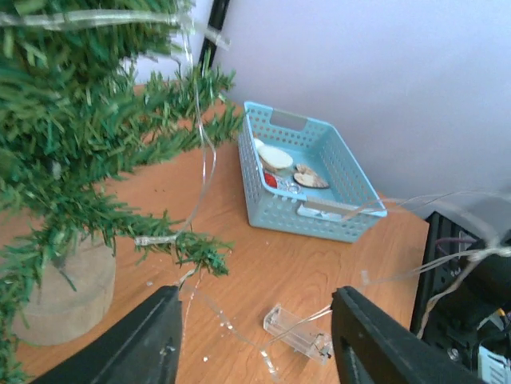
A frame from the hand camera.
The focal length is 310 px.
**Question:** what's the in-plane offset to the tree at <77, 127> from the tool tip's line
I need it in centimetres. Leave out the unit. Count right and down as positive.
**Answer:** (-10.6, -3.0)

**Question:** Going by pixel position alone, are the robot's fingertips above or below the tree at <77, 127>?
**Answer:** Below.

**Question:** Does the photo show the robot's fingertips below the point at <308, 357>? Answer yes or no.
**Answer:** No.

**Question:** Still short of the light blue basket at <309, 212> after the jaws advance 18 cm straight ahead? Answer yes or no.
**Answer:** Yes.

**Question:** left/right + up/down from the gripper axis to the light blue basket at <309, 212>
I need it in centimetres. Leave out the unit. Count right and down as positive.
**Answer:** (7.7, 14.6)

